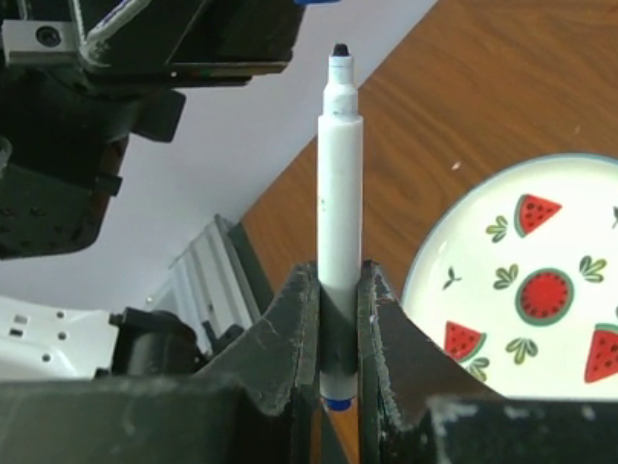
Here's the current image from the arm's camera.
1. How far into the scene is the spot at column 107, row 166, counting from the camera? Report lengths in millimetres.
294
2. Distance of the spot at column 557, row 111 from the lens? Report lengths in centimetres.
47.1
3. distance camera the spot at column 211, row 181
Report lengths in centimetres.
74.9
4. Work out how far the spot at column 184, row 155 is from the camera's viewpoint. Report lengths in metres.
0.719
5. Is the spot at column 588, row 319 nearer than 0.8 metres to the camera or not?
yep
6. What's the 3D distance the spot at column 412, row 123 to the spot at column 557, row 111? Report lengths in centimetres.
16.1
